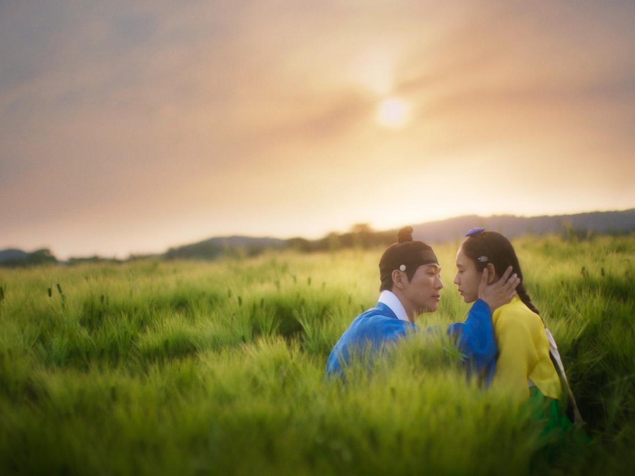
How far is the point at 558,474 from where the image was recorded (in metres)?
1.80

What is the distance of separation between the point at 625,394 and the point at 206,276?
18.7 ft

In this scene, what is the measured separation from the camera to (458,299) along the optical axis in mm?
4314

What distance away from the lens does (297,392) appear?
2.16m

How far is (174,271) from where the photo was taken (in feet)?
29.4

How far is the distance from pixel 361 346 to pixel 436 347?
531 millimetres

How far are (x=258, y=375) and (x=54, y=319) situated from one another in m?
2.65

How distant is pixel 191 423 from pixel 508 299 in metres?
2.10

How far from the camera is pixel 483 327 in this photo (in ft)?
8.46

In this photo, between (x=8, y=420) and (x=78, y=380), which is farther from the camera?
(x=78, y=380)

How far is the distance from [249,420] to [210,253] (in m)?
15.0

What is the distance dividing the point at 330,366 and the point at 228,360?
701 mm

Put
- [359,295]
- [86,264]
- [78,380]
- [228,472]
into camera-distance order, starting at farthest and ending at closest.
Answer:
[86,264], [359,295], [78,380], [228,472]

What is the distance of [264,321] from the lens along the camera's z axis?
13.2 feet

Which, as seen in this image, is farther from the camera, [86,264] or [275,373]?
[86,264]

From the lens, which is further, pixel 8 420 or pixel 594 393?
pixel 594 393

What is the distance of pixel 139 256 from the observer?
526 inches

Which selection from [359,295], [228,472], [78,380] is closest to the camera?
[228,472]

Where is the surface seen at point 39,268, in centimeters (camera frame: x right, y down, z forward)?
(-652, 72, 949)

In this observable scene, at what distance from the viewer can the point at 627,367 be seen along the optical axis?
3101mm

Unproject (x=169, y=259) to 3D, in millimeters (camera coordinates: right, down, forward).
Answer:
(-4682, 699, 12917)

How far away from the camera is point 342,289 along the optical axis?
16.1 feet

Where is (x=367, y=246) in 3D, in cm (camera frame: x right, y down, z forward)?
(179, 32, 1471)
